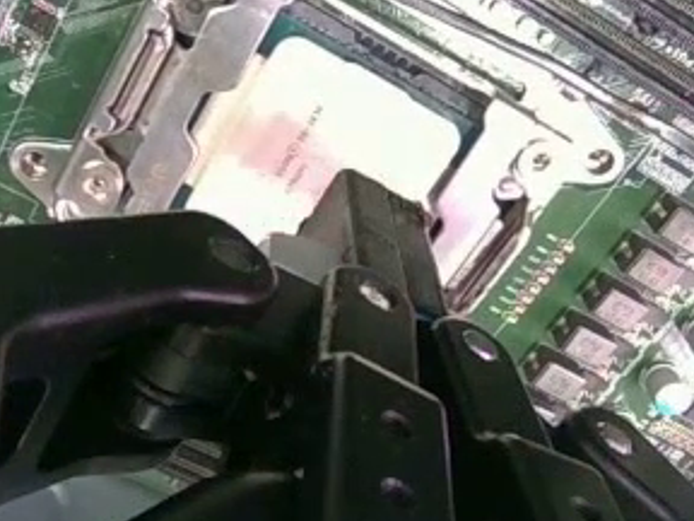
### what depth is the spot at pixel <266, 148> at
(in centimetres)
18 centimetres

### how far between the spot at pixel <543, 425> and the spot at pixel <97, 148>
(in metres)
0.10 metres

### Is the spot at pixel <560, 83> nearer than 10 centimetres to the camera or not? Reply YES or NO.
NO

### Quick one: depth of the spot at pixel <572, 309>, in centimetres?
21 centimetres

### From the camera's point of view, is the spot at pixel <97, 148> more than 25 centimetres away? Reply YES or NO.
NO

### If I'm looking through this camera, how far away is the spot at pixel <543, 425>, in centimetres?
12 centimetres

